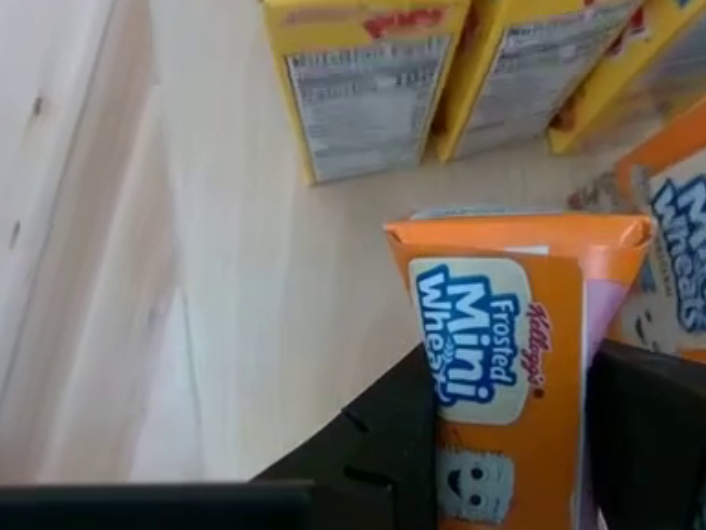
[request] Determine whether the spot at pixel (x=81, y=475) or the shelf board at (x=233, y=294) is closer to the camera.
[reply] shelf board at (x=233, y=294)
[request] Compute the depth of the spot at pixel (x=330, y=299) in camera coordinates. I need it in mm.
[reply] 221
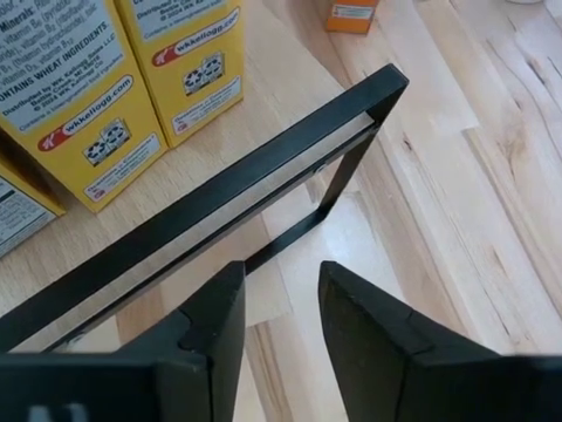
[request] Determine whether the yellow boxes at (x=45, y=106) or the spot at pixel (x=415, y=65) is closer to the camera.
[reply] yellow boxes at (x=45, y=106)
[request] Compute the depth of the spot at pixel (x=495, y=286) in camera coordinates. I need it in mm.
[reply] 319
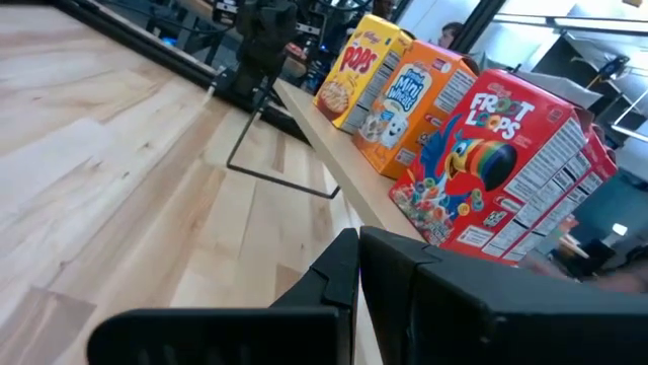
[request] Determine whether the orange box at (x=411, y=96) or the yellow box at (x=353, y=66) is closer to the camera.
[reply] orange box
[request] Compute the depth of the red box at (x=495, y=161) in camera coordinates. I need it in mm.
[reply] 220
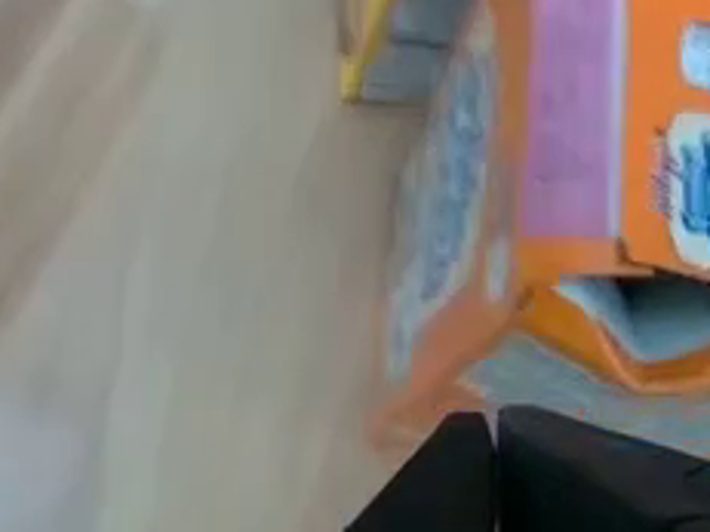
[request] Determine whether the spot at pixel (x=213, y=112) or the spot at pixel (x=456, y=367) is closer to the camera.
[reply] spot at pixel (x=456, y=367)
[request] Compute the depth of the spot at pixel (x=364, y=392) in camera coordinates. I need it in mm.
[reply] 242
